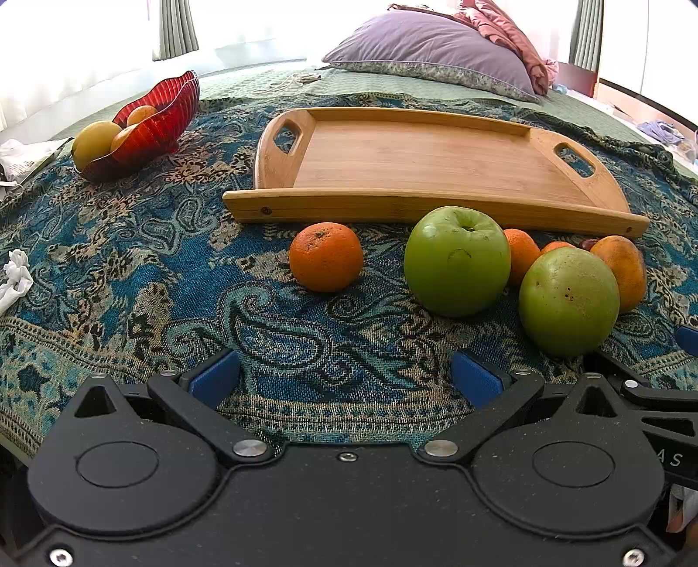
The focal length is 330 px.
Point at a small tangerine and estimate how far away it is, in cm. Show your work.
Location: (326, 257)
Edges: (288, 257), (363, 257)
Size in the image = 363 - 288 = 75 px
Actual size ≈ 3.9 cm
Distance = focal length · actual size / size in the image = 330 · 3.9 / 75 = 17.2 cm
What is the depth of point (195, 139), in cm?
40.5
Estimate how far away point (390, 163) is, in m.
0.293
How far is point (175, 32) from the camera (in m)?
1.084
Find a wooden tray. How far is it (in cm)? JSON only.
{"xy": [419, 153], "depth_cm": 31.3}
